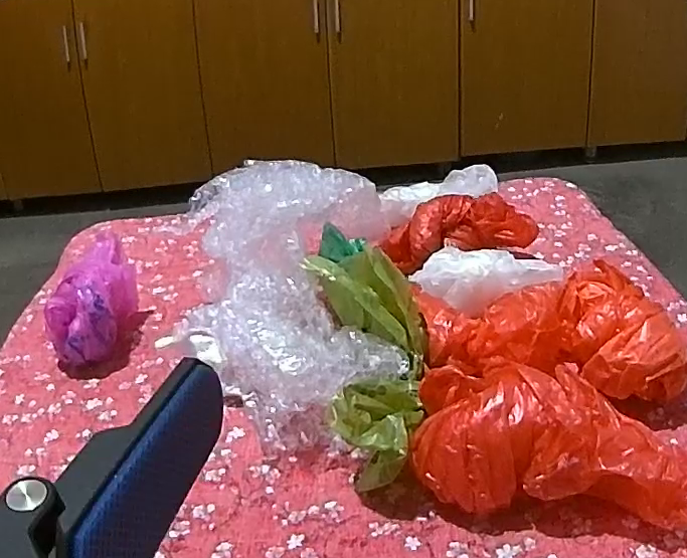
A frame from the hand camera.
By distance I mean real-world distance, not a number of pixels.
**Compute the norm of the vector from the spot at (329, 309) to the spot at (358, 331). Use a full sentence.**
Measured point to point, the spot at (329, 309) and the spot at (358, 331) are 3cm apart.

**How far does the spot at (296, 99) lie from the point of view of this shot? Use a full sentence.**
Seen from the camera, the spot at (296, 99) lies at a depth of 174cm.

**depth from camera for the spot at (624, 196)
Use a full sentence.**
The distance from the camera to the spot at (624, 196) is 167cm.

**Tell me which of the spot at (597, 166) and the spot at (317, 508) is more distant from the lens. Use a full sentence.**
Of the pair the spot at (597, 166) and the spot at (317, 508), the one farther out is the spot at (597, 166).

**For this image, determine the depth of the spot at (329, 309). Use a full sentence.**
The distance between the lens and the spot at (329, 309) is 39cm.

